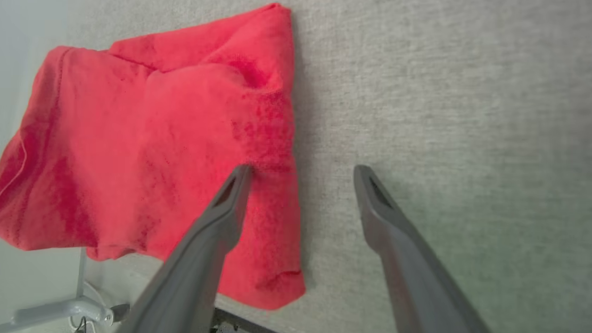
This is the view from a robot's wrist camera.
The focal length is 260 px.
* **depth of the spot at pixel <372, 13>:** 11 cm.
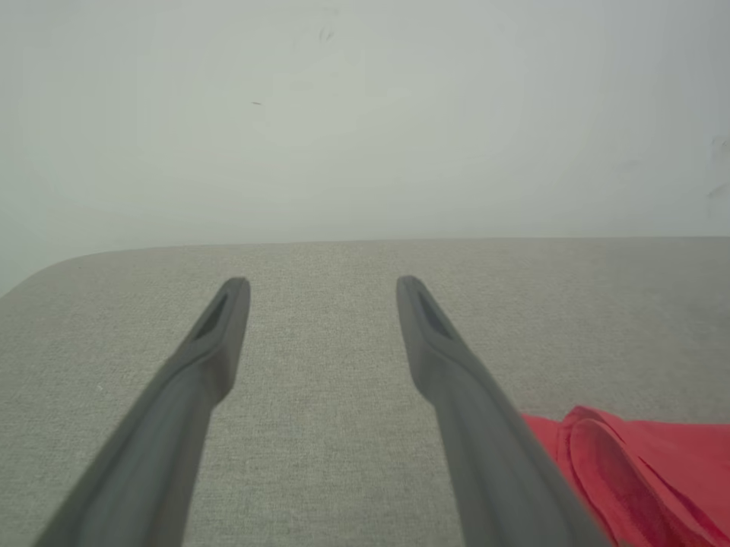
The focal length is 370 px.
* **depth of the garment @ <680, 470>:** 22 cm.
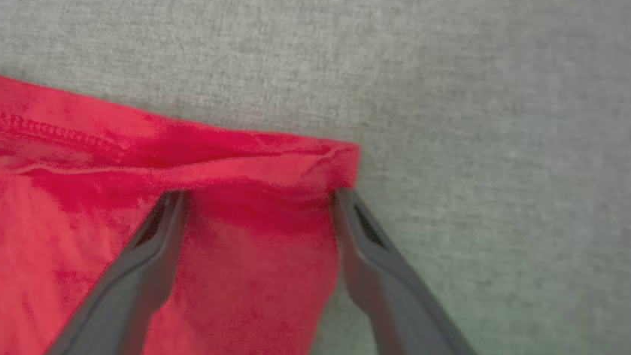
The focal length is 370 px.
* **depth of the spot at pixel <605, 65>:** 13 cm.
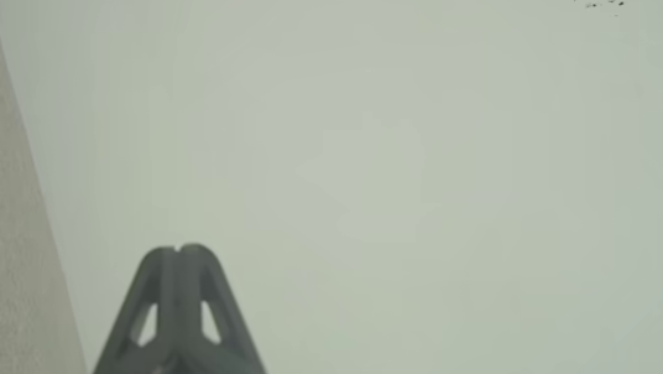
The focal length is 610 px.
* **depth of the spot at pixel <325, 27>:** 59 cm.
